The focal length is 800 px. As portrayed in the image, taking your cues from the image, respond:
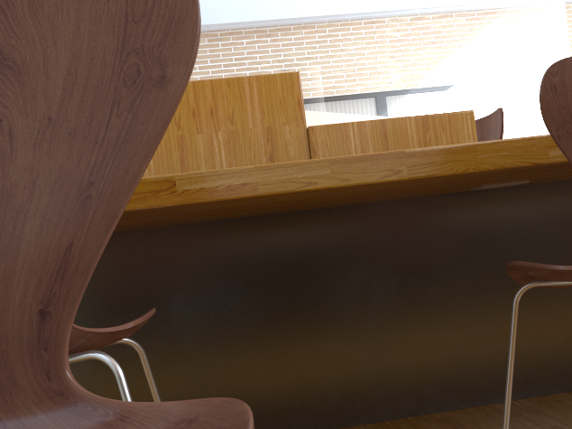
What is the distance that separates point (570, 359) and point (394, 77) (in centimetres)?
511

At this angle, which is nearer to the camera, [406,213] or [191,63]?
[191,63]

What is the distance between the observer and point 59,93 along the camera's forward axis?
1.69 feet

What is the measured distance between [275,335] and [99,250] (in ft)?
4.99

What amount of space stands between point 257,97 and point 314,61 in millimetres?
4720

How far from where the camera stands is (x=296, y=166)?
1.28 m

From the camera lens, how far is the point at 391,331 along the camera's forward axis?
201 cm

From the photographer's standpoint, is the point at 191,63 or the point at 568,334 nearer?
the point at 191,63

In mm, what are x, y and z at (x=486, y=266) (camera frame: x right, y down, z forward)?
(521, 135, 2041)

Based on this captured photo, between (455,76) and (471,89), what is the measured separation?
19cm

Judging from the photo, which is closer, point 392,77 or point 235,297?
point 235,297

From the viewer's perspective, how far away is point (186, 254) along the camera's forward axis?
6.49 feet

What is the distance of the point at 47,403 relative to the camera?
0.48 m

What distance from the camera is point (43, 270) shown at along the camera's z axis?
0.49 meters

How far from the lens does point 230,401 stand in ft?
1.33

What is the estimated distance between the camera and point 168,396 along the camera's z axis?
6.42ft

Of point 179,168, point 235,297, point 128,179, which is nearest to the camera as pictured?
point 128,179

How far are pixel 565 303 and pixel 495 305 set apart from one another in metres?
0.19

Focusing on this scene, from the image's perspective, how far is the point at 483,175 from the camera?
4.67 ft

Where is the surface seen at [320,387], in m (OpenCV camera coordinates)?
(0.09, 0.43, 1.99)

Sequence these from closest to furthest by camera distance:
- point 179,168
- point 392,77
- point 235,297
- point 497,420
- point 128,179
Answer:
point 128,179 < point 497,420 < point 235,297 < point 179,168 < point 392,77

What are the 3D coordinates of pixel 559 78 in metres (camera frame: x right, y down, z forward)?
(0.39, -0.19, 1.12)

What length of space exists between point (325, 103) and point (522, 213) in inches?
193
